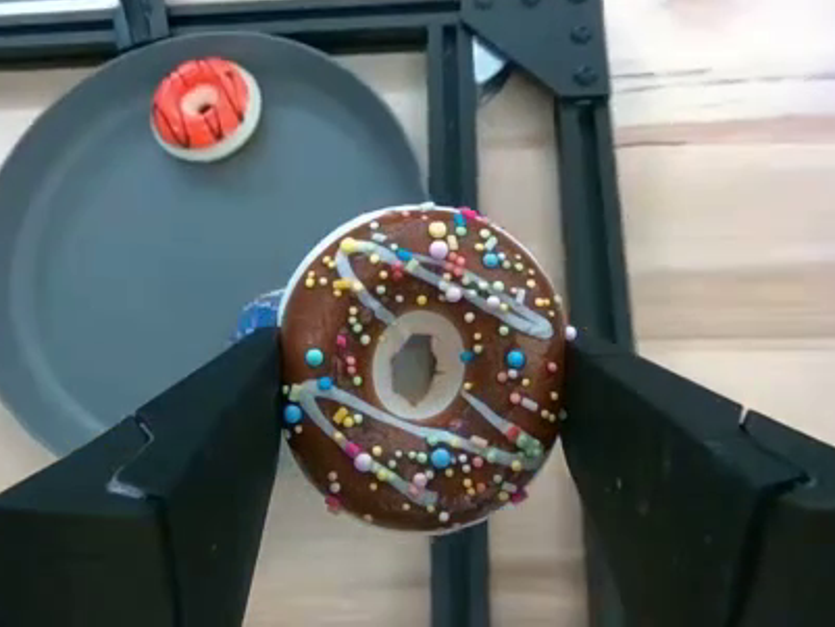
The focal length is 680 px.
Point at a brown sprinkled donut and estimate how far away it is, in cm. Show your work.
Position in the image: (423, 328)
Endpoints: (402, 527), (440, 206)
Span in pixels = sqrt((440 - 402)**2 + (527 - 206)**2) = 323 px
Physical span ~ 4.6 cm
Distance from the camera = focal length * physical span / span in pixels = 680 * 4.6 / 323 = 9.7 cm
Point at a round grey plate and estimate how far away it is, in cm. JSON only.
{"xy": [132, 242], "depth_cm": 30.0}
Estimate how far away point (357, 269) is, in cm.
9.8
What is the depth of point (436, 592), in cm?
23.2
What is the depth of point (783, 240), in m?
0.272
